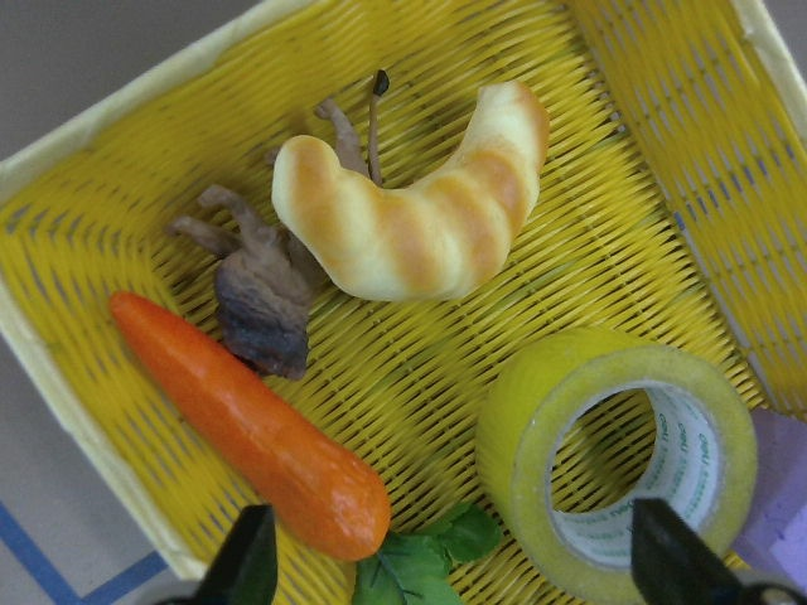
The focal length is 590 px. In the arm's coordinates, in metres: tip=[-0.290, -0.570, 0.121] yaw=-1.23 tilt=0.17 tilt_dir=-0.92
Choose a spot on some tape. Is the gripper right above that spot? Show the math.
Tape: at (618, 466)
Spot straight below the gripper: (390, 409)
Offset right in the picture: about 0.120 m
Offset up in the picture: about -0.039 m
Picture right, in the arm's axes = (cos(yaw), sin(yaw)) = (cos(-1.23), sin(-1.23)) = (0.334, -0.942)
Picture up, in the arm's axes = (-sin(yaw), cos(yaw)) = (0.942, 0.334)
Move = offset right * picture right + offset up * picture up = 0.120 * (0.334, -0.942) + (-0.039) * (0.942, 0.334) = (0.003, -0.126) m
Goal = tip + move = (-0.290, -0.570) + (0.003, -0.126) = (-0.287, -0.696) m
Distance to move = sqrt(0.003^2 + (-0.126)^2) = 0.126 m
Lined up (within 0.02 m)? 0.126 >= 0.02, so no
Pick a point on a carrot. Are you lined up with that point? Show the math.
Carrot: at (254, 430)
Spot straight below the gripper: (390, 409)
Offset right in the picture: about -0.060 m
Offset up in the picture: about 0.005 m (measured parallel to the ground, though from here the point appears below the landing spot)
Picture right, in the arm's axes = (cos(yaw), sin(yaw)) = (cos(-1.23), sin(-1.23)) = (0.334, -0.942)
Picture up, in the arm's axes = (-sin(yaw), cos(yaw)) = (0.942, 0.334)
Move = offset right * picture right + offset up * picture up = -0.060 * (0.334, -0.942) + 0.005 * (0.942, 0.334) = (-0.015, 0.058) m
Goal = tip + move = (-0.290, -0.570) + (-0.015, 0.058) = (-0.305, -0.512) m
Distance to move = sqrt((-0.015)^2 + 0.058^2) = 0.060 m
Lined up (within 0.02 m)? 0.060 >= 0.02, so no
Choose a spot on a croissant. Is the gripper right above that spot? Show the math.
Croissant: at (404, 214)
Spot straight below the gripper: (390, 409)
Offset right in the picture: about -0.001 m
Offset up in the picture: about 0.087 m
Picture right, in the arm's axes = (cos(yaw), sin(yaw)) = (cos(-1.23), sin(-1.23)) = (0.334, -0.942)
Picture up, in the arm's axes = (-sin(yaw), cos(yaw)) = (0.942, 0.334)
Move = offset right * picture right + offset up * picture up = -0.001 * (0.334, -0.942) + 0.087 * (0.942, 0.334) = (0.082, 0.030) m
Goal = tip + move = (-0.290, -0.570) + (0.082, 0.030) = (-0.208, -0.540) m
Distance to move = sqrt(0.082^2 + 0.030^2) = 0.087 m
Lined up (within 0.02 m)? 0.087 >= 0.02, so no
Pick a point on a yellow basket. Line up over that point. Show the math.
Yellow basket: at (77, 377)
Spot straight below the gripper: (390, 409)
Offset right in the picture: about -0.114 m
Offset up in the picture: about 0.033 m
Picture right, in the arm's axes = (cos(yaw), sin(yaw)) = (cos(-1.23), sin(-1.23)) = (0.334, -0.942)
Picture up, in the arm's axes = (-sin(yaw), cos(yaw)) = (0.942, 0.334)
Move = offset right * picture right + offset up * picture up = -0.114 * (0.334, -0.942) + 0.033 * (0.942, 0.334) = (-0.007, 0.118) m
Goal = tip + move = (-0.290, -0.570) + (-0.007, 0.118) = (-0.297, -0.452) m
Distance to move = sqrt((-0.007)^2 + 0.118^2) = 0.118 m
Already lined up (within 0.02 m)? 0.118 >= 0.02, so no
